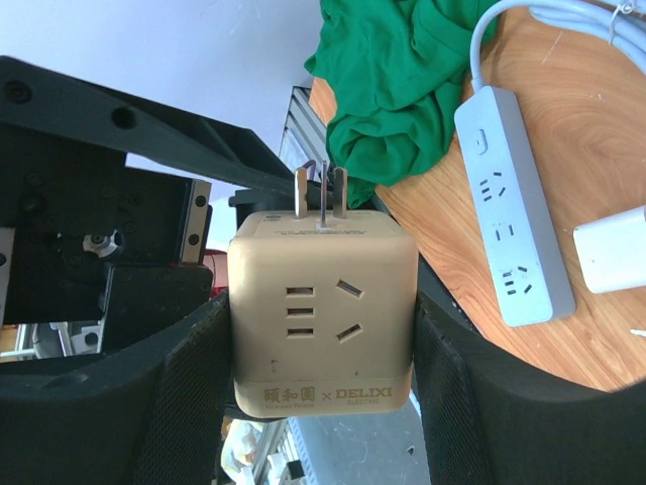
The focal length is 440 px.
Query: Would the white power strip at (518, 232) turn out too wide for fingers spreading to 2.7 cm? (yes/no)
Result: Yes.
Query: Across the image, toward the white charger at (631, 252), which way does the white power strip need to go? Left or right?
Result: Right.
